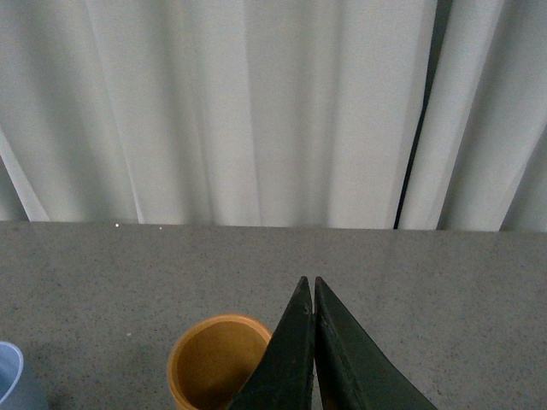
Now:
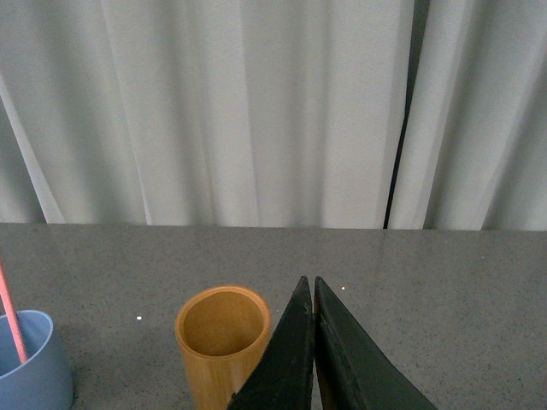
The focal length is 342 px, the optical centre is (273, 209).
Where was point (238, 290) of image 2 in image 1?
[242, 320]
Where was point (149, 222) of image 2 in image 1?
[140, 220]
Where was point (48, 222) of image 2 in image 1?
[30, 220]
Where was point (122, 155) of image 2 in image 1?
[110, 147]
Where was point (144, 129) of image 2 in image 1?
[134, 120]
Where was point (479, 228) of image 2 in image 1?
[497, 229]
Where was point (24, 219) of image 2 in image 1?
[4, 217]
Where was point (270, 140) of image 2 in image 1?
[274, 133]
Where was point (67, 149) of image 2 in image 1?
[49, 141]
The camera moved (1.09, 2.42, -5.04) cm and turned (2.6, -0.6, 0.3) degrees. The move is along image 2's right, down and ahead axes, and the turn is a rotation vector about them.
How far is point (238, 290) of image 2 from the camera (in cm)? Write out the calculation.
Same point in image 1: (242, 320)
Lens distortion: small
With the camera's turn undone = (242, 320) rotated by (-2.6, 0.6, -0.3) degrees = (246, 337)
Parallax in y = 337 − 290 = 47 px
Pixels from centre = 337 − 209 = 128 px
Depth = (focal length × move down − pixels from centre × move ahead) / parallax = (342 × 2.42 − 128 × (-5.04)) / 47 = (827.64 − (-645.12)) / 47 = 1472.76 / 47 = 31.3 cm
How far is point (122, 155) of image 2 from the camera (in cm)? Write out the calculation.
Same point in image 1: (110, 147)
Lens distortion: small
With the camera's turn undone = (110, 147) rotated by (-2.6, 0.6, -0.3) degrees = (115, 164)
Parallax in y = 164 − 155 = 9 px, too small to triangulate
Depth ≈ 63.1 cm
